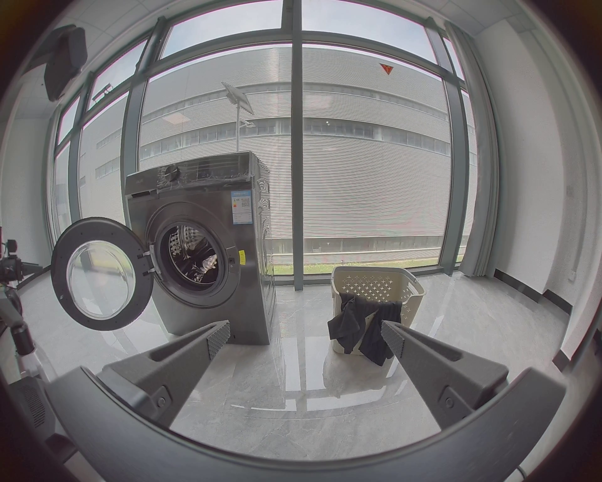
- Looking at this photo, what's the depth of the point at (x=289, y=387) (cm)?
- Relative to the camera, the point at (x=289, y=387) sits at a depth of 50.8 centimetres.
- please estimate depth for the point at (x=279, y=201)
Report lengths in cm.
- In this image, the depth of the point at (x=279, y=201) is roughly 115.4 centimetres.
- Work out which of the point at (x=157, y=175) and the point at (x=285, y=279) is closer to the camera.
- Comparing the point at (x=157, y=175) and the point at (x=285, y=279), the smaller distance from the camera belongs to the point at (x=157, y=175).
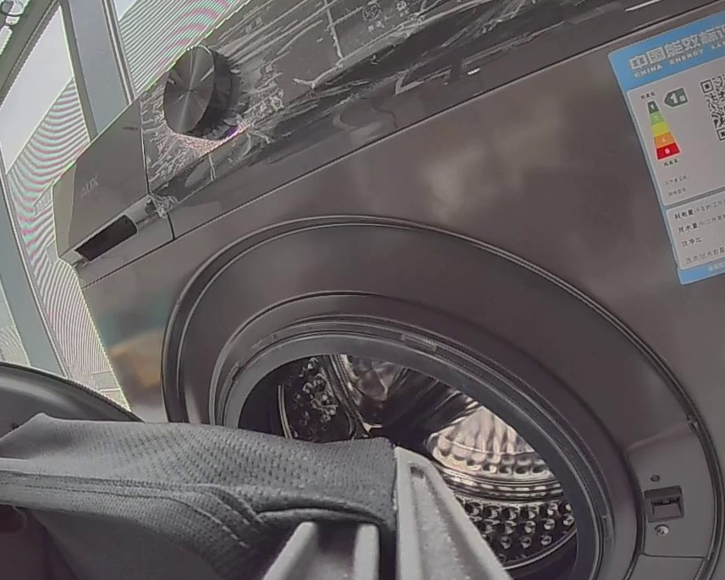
- Looking at this photo, what's the depth of the point at (x=530, y=35) (cm)?
- Relative to the camera, the point at (x=530, y=35) sits at a depth of 16.7 centimetres.
- please estimate depth for the point at (x=117, y=8)
Report lengths in cm.
- In this image, the depth of the point at (x=117, y=8) is roughly 124.5 centimetres.
- Work out which of the point at (x=256, y=272) and the point at (x=27, y=188) is closer to the camera.
- Comparing the point at (x=256, y=272) and the point at (x=27, y=188), the smaller distance from the camera belongs to the point at (x=256, y=272).
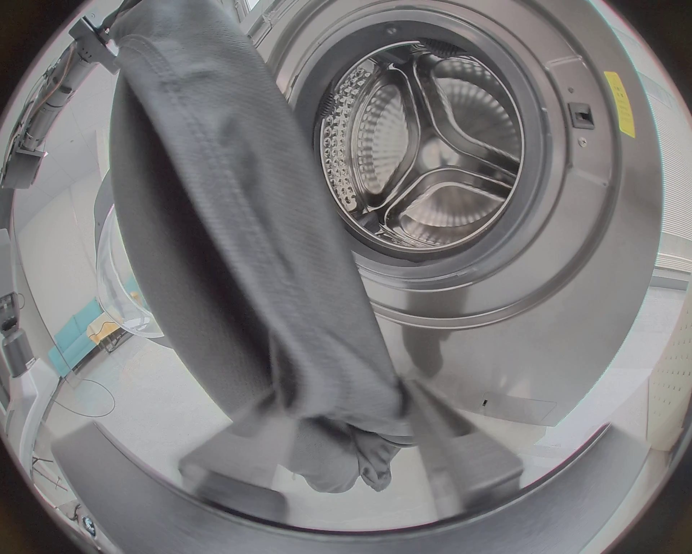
- Looking at this photo, what's the depth of the point at (x=358, y=205) (cm)?
- Relative to the camera, the point at (x=358, y=205) sits at a depth of 54.4 centimetres.
- please estimate depth for the point at (x=311, y=113)
Report lengths in cm.
- In this image, the depth of the point at (x=311, y=113) is roughly 22.4 centimetres.
- Work out which of the point at (x=422, y=258) and the point at (x=443, y=285) is closer to the camera.
- Comparing the point at (x=422, y=258) and the point at (x=443, y=285), the smaller distance from the camera belongs to the point at (x=443, y=285).
